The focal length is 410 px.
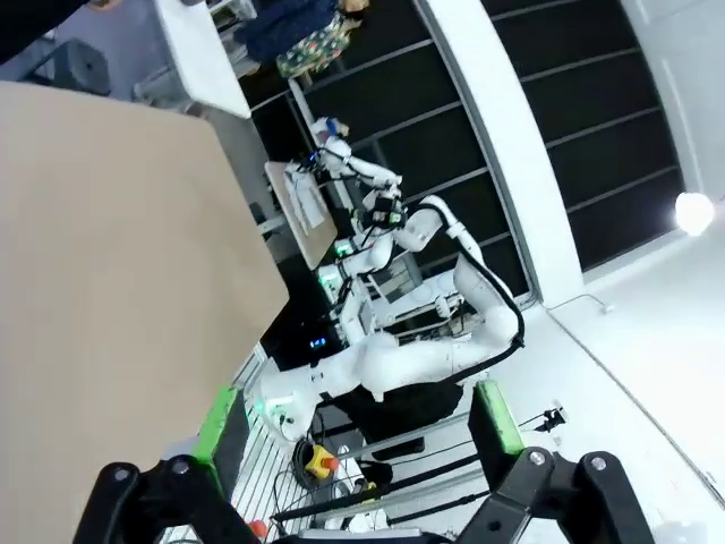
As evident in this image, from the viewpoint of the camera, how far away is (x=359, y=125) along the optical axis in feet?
14.249

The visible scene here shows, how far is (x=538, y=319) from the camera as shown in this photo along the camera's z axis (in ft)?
12.736

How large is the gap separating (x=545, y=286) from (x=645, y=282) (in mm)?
1122

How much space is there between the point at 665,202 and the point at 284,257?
4.409 metres

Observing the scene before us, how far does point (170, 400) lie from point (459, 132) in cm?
424.5

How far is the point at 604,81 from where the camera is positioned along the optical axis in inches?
142.74

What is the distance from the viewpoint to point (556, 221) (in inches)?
158.81

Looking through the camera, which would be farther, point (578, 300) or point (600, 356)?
point (578, 300)

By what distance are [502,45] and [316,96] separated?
6.932ft

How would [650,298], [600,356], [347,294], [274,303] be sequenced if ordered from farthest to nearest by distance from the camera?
[650,298] > [600,356] > [347,294] > [274,303]

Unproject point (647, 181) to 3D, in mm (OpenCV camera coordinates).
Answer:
(3297, -1115, 3848)

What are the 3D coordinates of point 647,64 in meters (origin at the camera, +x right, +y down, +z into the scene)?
(3.311, -2.483, 3.462)

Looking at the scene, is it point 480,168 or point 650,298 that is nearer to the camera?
point 650,298

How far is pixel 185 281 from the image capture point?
2.331 feet

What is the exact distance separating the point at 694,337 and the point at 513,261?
7.572ft

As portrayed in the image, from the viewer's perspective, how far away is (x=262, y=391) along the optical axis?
3.567ft

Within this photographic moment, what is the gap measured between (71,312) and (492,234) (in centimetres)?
441.0

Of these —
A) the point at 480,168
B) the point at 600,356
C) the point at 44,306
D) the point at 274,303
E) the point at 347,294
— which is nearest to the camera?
the point at 44,306

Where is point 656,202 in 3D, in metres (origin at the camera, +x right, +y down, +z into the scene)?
(3.459, -0.894, 3.894)

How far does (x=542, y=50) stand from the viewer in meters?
3.639

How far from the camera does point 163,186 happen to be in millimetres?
744

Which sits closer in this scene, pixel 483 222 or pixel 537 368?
pixel 537 368

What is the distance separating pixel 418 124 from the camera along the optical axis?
4206mm
